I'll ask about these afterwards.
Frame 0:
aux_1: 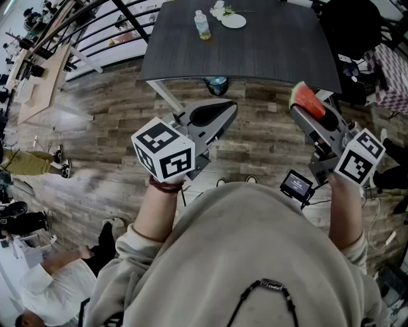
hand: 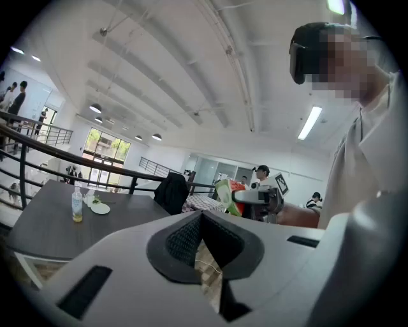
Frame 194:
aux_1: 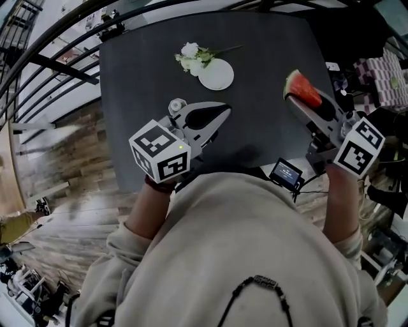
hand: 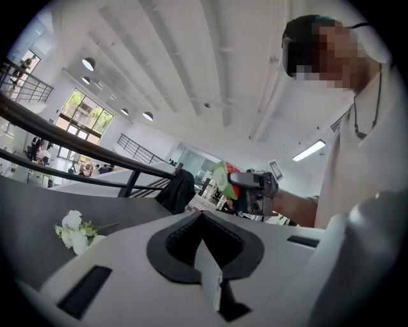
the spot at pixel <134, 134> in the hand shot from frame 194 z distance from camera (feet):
17
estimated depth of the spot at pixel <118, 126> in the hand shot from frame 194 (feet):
15
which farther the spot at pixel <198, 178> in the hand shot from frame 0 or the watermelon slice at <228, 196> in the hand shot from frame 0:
spot at pixel <198, 178> in the hand shot from frame 0
